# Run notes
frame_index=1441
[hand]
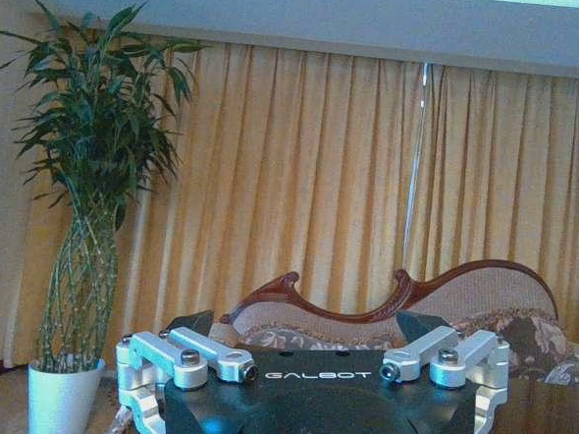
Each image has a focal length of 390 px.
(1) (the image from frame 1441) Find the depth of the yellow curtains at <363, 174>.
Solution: around 2.53 m
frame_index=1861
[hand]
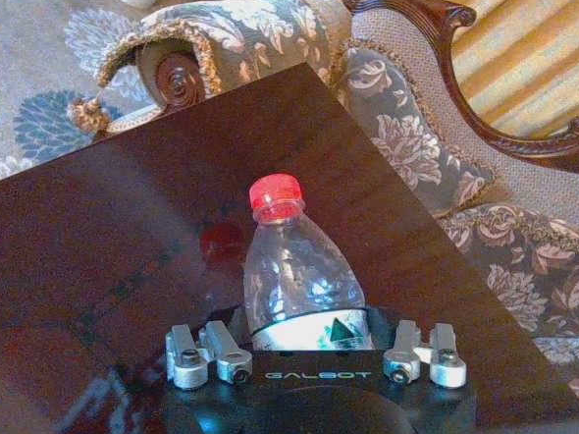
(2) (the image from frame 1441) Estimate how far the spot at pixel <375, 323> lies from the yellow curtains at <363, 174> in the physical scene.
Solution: around 1.01 m
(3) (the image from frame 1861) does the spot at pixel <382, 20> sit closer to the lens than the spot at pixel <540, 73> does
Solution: yes
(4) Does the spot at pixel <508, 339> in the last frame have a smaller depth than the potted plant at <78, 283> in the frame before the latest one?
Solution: yes
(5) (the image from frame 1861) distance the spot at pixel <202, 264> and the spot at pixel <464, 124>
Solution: around 1.45 m
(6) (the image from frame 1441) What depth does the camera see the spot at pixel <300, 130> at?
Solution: around 2.57 m
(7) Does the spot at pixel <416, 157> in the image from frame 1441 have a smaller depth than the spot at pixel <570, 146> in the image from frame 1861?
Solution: no
